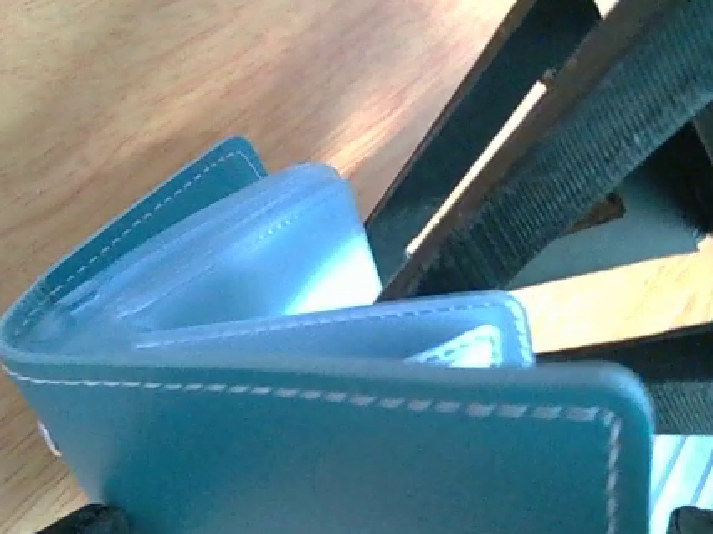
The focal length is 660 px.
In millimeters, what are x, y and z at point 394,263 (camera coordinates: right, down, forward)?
(8, -1, 141)

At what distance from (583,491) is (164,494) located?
5.6cm

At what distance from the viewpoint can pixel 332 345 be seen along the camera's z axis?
81 mm

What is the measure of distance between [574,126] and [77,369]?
0.07 meters

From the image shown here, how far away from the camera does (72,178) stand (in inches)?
5.13

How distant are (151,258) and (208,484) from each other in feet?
0.15

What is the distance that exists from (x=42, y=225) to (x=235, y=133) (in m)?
0.05

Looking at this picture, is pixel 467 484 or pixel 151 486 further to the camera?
pixel 151 486

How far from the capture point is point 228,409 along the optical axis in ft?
0.23

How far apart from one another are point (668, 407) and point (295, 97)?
0.12m

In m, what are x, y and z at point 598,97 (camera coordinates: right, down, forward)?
(0.025, -0.017, 0.067)

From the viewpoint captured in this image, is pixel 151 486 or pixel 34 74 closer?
pixel 151 486

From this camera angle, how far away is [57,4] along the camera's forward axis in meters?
0.13

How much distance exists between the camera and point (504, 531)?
0.06 metres

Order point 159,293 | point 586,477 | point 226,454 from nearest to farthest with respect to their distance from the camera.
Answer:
1. point 586,477
2. point 226,454
3. point 159,293

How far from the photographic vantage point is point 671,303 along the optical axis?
0.923ft

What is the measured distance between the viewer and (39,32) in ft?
0.42

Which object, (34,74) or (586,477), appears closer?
(586,477)

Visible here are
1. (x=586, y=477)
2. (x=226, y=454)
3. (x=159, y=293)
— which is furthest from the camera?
(x=159, y=293)

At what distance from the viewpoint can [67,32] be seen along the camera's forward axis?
13.2 centimetres

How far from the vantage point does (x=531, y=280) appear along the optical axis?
142 millimetres

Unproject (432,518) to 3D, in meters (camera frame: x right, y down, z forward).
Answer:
(0.008, 0.026, 0.066)

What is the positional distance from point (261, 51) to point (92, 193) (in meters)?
0.05
